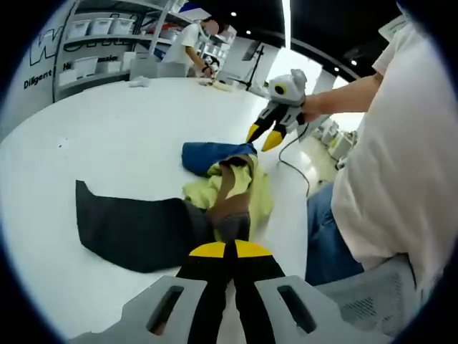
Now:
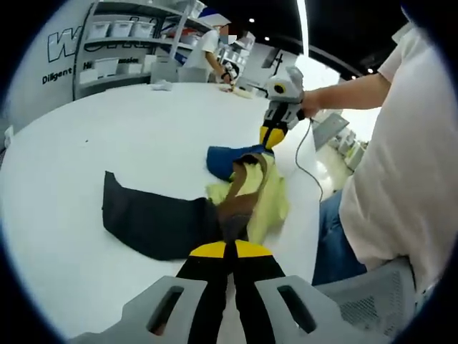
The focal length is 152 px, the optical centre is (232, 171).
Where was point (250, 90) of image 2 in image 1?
[230, 83]
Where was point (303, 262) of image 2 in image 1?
[293, 262]
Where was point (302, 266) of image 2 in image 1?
[293, 264]
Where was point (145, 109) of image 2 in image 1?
[121, 107]
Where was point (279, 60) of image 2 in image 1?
[260, 53]
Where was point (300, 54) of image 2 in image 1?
[282, 47]
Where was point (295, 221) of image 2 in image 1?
[282, 219]
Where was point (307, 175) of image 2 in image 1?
[291, 169]
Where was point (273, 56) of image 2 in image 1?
[253, 49]
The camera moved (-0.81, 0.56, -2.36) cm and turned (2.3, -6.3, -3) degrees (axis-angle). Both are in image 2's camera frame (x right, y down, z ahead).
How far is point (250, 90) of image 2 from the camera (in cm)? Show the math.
Same point in image 1: (230, 83)
Lens distortion: too large to triangulate
Estimated depth: about 177.4 cm
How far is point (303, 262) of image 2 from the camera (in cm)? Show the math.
Same point in image 1: (293, 262)
Lens distortion: too large to triangulate
Estimated depth: about 21.3 cm
